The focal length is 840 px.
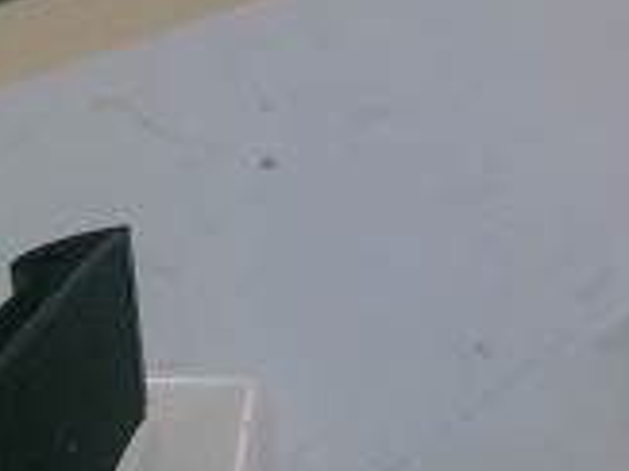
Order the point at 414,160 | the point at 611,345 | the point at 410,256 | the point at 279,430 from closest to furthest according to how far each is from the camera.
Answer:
the point at 279,430, the point at 611,345, the point at 410,256, the point at 414,160

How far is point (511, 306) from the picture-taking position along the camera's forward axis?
24.6 centimetres

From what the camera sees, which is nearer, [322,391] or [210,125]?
[322,391]

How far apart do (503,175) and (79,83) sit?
0.161m

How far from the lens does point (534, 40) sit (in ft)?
1.165

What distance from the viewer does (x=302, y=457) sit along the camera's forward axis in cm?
20.9

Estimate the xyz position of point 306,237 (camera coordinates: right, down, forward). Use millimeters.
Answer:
(-2, 1, 265)

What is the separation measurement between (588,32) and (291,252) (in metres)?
0.187

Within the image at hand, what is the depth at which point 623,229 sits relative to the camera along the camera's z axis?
27.1 centimetres

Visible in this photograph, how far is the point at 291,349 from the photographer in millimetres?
233

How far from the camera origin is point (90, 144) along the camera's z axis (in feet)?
0.970

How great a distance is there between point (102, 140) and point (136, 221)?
0.143 feet

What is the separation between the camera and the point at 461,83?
33.0 cm

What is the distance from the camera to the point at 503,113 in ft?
1.034

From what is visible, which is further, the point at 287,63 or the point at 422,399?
the point at 287,63

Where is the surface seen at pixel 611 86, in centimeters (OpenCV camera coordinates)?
(12.0, -6.0, 33.2)

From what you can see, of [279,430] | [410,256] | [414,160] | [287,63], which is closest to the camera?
[279,430]

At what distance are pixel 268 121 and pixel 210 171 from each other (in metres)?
0.034

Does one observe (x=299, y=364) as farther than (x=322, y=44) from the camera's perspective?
No

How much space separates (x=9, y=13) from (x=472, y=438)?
28.2cm

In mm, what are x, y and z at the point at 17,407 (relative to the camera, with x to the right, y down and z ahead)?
(-26, 15, 74)

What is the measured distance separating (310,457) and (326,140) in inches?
5.03

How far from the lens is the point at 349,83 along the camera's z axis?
0.327 meters
